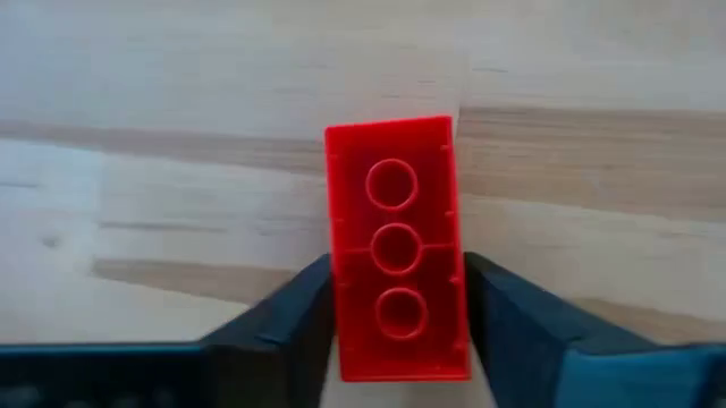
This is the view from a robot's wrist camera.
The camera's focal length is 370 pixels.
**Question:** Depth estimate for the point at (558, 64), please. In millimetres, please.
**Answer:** 103 millimetres

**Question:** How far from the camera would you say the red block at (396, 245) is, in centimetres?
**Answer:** 9.0 centimetres

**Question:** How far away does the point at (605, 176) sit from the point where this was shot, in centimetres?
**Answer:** 10.2 centimetres

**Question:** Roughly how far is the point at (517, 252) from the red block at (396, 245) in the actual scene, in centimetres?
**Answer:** 3.9 centimetres

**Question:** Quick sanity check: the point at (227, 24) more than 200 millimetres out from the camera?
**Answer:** no

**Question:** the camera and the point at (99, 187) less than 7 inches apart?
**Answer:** yes

